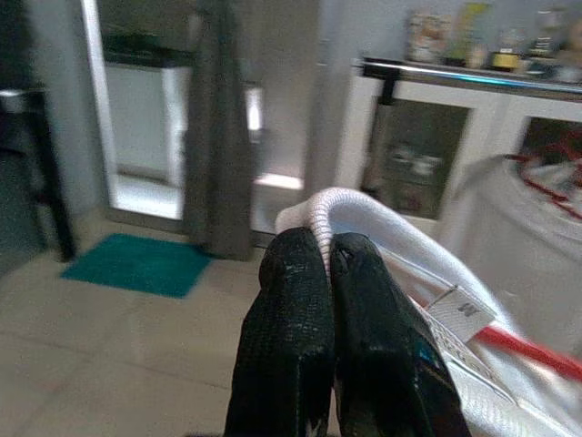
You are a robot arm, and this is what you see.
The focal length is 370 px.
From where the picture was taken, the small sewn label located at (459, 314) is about 13 cm away.
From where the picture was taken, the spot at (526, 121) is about 88 cm away.
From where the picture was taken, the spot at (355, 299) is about 7 cm away.
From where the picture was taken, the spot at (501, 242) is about 57 cm away.
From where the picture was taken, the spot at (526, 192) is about 53 cm away.
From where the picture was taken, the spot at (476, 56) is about 106 cm away.
